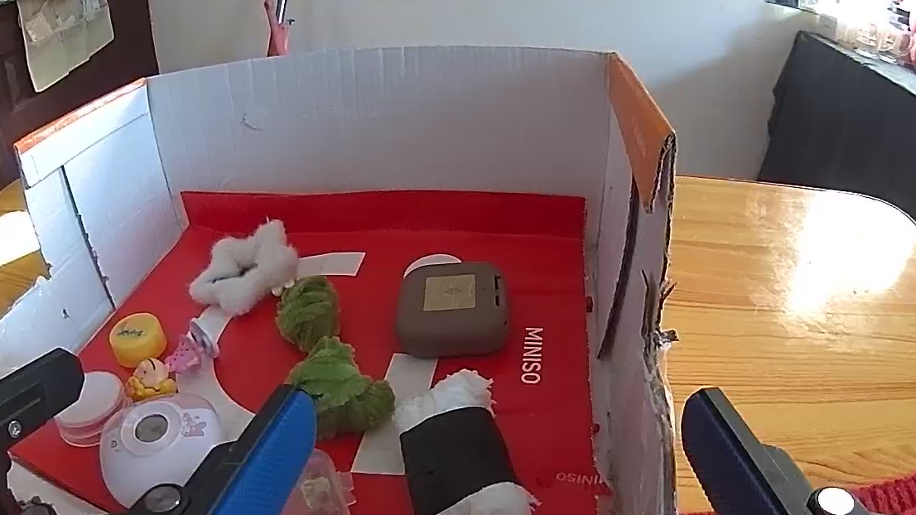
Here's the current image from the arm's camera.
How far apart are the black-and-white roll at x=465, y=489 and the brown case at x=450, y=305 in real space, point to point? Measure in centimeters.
9.4 centimeters

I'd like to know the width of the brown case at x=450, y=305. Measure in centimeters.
4.7 centimeters

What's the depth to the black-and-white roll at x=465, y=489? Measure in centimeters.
13.3 centimeters

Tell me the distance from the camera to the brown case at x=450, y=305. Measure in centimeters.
21.4 centimeters

